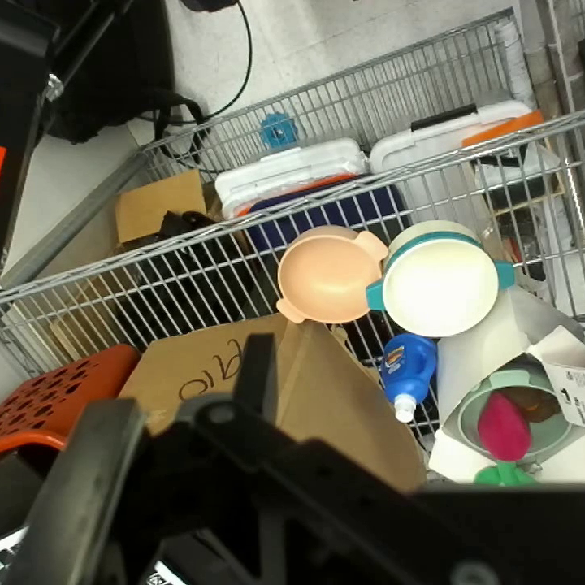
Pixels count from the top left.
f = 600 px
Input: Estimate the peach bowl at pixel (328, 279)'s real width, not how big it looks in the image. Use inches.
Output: 5 inches
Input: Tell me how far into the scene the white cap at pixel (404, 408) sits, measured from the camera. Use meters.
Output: 0.69 meters
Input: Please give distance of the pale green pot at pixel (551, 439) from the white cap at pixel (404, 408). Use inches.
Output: 6 inches
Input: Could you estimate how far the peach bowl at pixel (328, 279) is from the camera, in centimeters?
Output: 73 centimeters
